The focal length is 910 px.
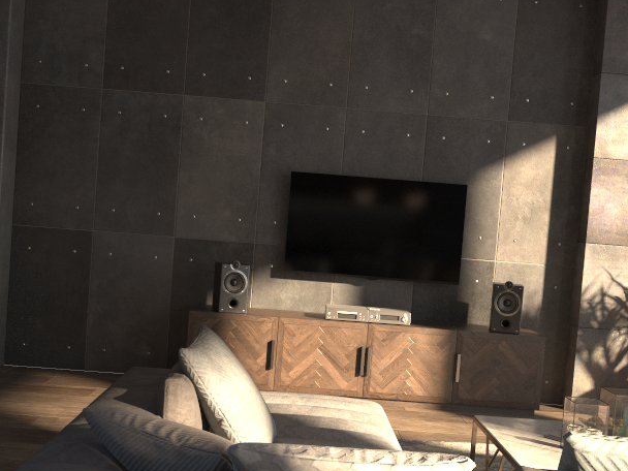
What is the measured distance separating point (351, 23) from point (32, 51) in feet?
7.50

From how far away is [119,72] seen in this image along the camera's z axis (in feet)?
21.6

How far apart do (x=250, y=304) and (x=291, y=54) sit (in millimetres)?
1822

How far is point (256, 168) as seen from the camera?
6.60 m

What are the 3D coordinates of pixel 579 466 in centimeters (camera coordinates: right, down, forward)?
(61, 53, 206)

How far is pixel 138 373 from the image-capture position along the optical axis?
3461 mm

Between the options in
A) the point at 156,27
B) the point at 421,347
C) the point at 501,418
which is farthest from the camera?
the point at 156,27

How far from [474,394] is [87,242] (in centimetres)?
294

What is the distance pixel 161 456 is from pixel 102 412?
252 mm

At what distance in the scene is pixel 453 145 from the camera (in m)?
6.62

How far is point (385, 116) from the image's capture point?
6609mm

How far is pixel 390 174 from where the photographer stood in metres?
6.62

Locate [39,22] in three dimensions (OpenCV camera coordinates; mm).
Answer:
(-1951, -1515, 6554)

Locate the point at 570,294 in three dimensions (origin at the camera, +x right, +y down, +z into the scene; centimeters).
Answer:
(188, 44, 666)

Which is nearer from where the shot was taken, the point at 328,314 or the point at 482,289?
the point at 328,314

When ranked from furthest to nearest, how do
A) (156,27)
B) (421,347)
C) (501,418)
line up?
1. (156,27)
2. (421,347)
3. (501,418)

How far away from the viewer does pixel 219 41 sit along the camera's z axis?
21.6ft

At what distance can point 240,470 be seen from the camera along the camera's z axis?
189 centimetres

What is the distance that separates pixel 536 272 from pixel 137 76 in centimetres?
321

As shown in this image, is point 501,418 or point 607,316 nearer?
point 501,418

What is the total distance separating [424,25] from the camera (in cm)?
660

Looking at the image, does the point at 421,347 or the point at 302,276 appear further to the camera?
the point at 302,276

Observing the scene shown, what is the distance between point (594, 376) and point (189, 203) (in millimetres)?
3152
